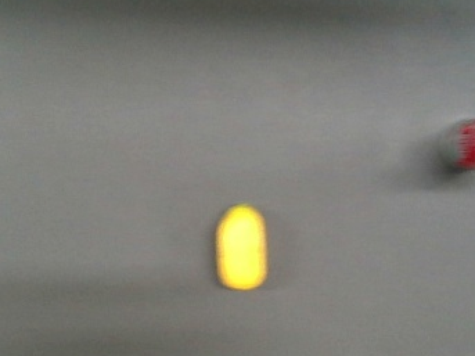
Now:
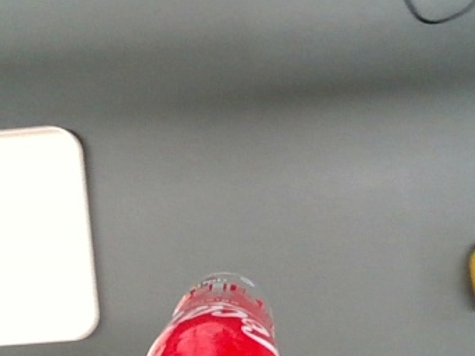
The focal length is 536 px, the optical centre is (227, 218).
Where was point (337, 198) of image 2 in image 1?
[72, 134]
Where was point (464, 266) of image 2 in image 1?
[211, 233]
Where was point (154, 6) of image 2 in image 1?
out of view
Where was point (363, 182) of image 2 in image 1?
[105, 118]
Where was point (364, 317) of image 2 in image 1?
[91, 277]
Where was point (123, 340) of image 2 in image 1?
out of view
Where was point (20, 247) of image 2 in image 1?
out of view
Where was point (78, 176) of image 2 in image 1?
out of view
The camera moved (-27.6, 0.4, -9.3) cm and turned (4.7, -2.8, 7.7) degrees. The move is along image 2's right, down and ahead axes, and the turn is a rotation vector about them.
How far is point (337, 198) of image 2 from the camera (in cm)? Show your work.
In image 1: (72, 134)
Lens distortion: small
Without the rotation = (72, 134) rotated by (-4.7, 2.8, -7.7) degrees = (94, 199)
Shift in x = 94 − 337 = -243 px
Pixels from centre = 94 − 227 = -133 px
Depth = (focal length × move right − pixels from centre × move ahead) ÷ shift = (536 × (-27.6) − (-133) × (-9.3)) ÷ (-243) = (-14793.6 − 1236.9) ÷ (-243) = -16030.5 ÷ (-243) = 66.0 cm
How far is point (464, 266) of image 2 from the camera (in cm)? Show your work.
In image 1: (211, 233)
Lens distortion: small
Without the rotation = (211, 233) rotated by (-4.7, 2.8, -7.7) degrees = (242, 277)
Shift in x = 242 − 464 = -222 px
Pixels from centre = 242 − 227 = 15 px
Depth = (focal length × move right − pixels from centre × move ahead) ÷ shift = (536 × (-27.6) − 15 × (-9.3)) ÷ (-222) = (-14793.6 − (-139.5)) ÷ (-222) = -14654.1 ÷ (-222) = 66.0 cm
